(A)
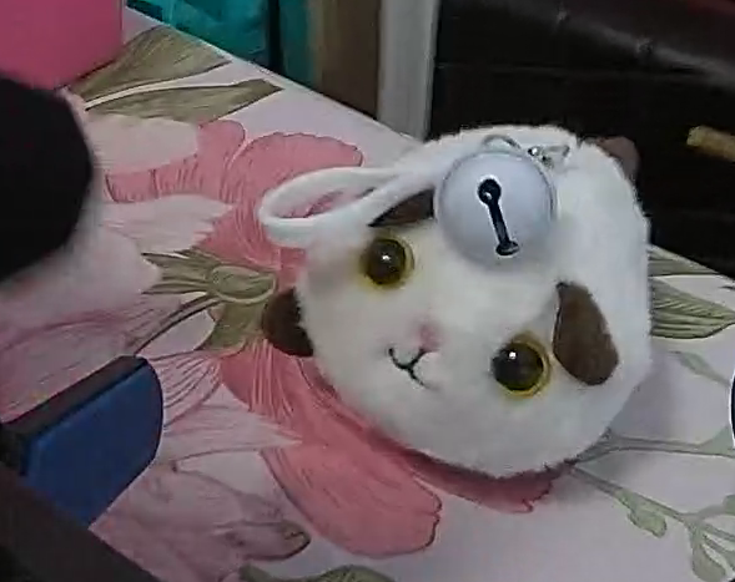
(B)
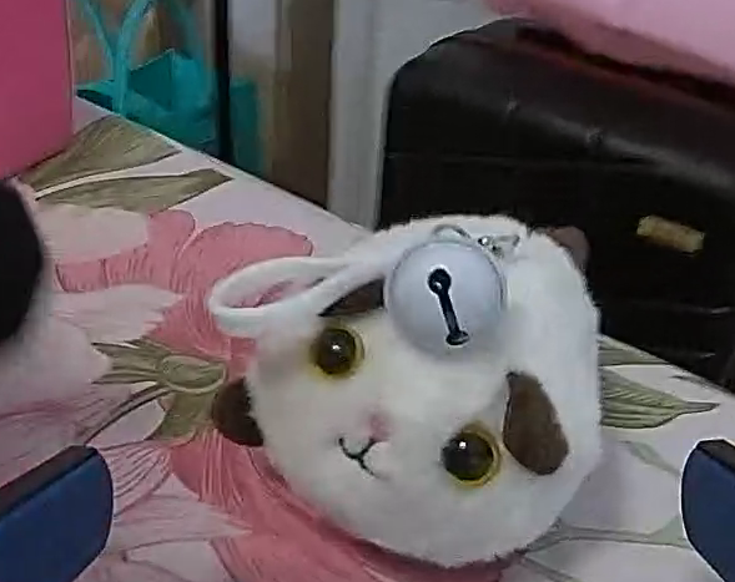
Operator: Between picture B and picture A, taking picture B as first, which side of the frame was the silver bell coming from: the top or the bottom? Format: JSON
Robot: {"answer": "the bottom"}
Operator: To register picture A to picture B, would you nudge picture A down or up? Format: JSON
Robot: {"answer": "down"}
